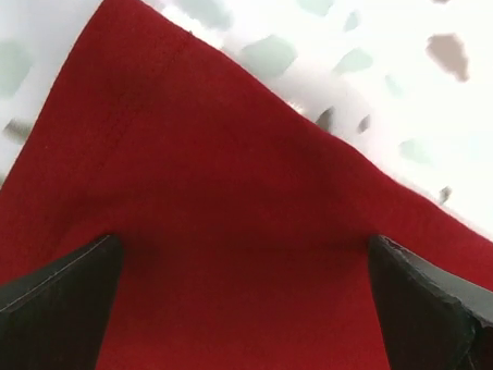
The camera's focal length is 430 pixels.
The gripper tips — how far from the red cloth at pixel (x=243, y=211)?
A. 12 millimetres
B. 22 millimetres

A

